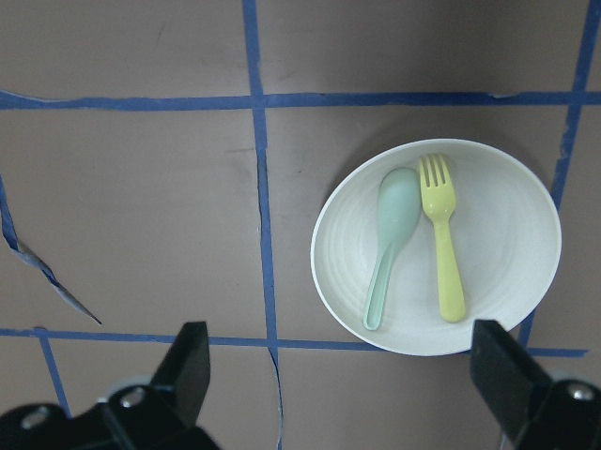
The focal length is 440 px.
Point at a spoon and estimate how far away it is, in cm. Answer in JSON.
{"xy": [399, 199], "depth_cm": 32.2}
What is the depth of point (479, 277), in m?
0.358
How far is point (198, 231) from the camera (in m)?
0.347
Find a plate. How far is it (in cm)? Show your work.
Location: (505, 230)
Endpoints: (322, 300), (548, 192)
Size in pixels = sqrt((548 - 322)**2 + (300 - 192)**2) = 250 px
Actual size ~ 18.4 cm
Distance from the camera = focal length * actual size / size in pixels = 440 * 18.4 / 250 = 32.4 cm
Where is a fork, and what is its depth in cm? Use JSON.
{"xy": [439, 201], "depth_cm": 32.4}
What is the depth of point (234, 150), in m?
0.322
